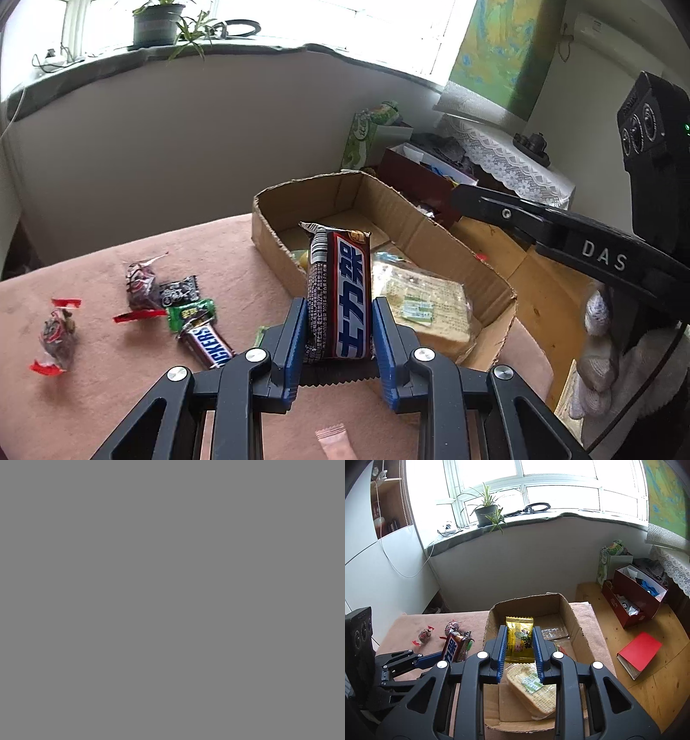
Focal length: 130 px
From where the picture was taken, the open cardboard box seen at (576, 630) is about 22 cm away.
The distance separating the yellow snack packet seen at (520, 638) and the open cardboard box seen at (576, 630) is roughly 16 cm.
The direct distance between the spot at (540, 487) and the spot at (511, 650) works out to 151 cm.
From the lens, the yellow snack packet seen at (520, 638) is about 11 cm away.
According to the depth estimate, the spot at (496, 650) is 8 cm from the camera.
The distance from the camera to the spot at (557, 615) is 32 cm.
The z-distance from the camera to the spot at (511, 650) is 11 cm.
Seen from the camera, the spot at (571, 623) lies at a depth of 25 cm.
